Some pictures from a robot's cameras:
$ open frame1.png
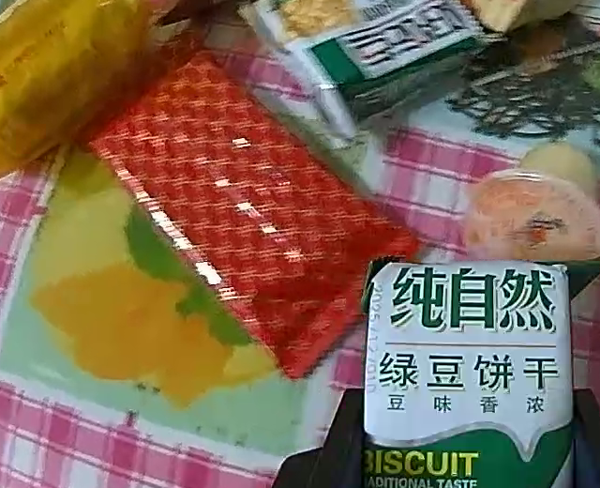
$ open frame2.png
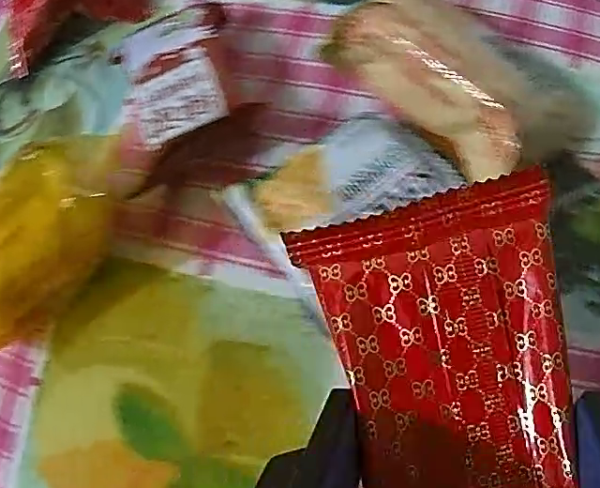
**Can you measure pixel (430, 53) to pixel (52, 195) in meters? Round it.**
0.13

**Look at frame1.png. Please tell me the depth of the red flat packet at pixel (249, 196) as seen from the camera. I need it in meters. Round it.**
0.18

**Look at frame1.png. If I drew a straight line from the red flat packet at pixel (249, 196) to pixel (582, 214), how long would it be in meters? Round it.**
0.10

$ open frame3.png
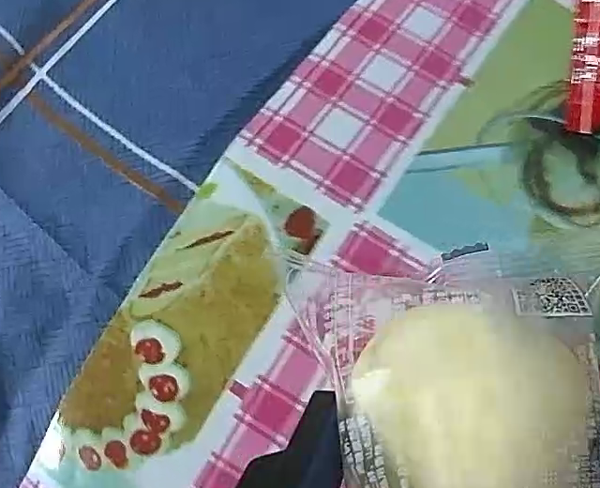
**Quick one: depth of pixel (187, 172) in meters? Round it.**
0.18

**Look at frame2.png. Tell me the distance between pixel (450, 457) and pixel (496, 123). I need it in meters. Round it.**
0.11

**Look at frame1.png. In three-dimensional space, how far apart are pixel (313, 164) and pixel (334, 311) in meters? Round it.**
0.05

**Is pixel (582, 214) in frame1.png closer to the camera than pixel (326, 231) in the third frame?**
Yes.

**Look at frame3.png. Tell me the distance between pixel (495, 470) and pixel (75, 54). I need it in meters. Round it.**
0.20

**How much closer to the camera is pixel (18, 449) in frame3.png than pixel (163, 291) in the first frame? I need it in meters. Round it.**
0.03

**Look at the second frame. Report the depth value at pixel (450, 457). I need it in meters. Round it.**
0.10

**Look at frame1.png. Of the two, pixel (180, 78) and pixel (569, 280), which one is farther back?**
pixel (180, 78)

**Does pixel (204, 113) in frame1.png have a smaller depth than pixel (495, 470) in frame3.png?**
No.

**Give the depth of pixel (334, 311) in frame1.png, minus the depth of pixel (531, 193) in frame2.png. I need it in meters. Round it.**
0.06

